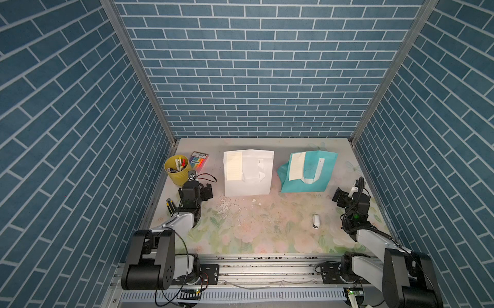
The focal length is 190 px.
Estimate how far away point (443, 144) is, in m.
0.672
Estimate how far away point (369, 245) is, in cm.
57.7
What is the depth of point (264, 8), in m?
0.726
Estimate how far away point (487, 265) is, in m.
0.553
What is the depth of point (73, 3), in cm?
57.1
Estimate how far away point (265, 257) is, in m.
0.821
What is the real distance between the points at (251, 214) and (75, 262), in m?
0.630
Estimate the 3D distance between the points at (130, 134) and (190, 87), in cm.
36.6
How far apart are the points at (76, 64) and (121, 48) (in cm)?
27.3
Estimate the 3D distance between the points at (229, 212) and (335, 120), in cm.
82.2
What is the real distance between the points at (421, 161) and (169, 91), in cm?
120.9
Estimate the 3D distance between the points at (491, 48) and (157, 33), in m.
1.130
